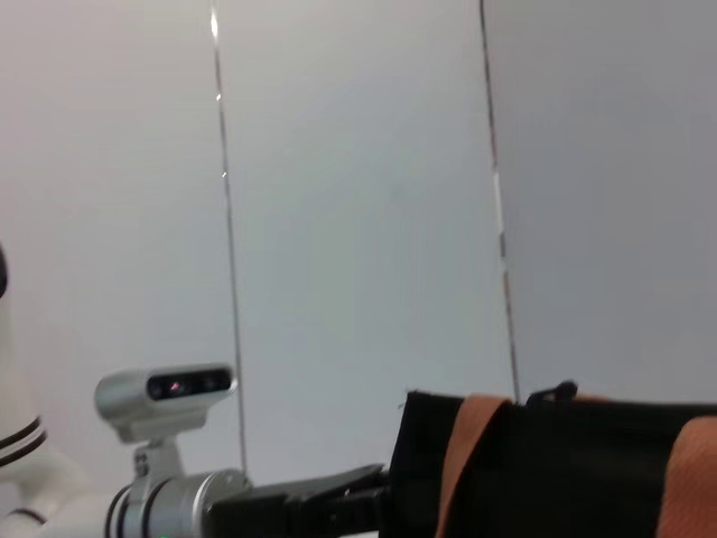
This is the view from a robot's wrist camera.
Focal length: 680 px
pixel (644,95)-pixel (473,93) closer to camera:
pixel (644,95)
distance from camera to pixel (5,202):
786 mm
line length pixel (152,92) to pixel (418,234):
378 mm
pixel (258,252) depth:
855 mm
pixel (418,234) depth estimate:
885 mm
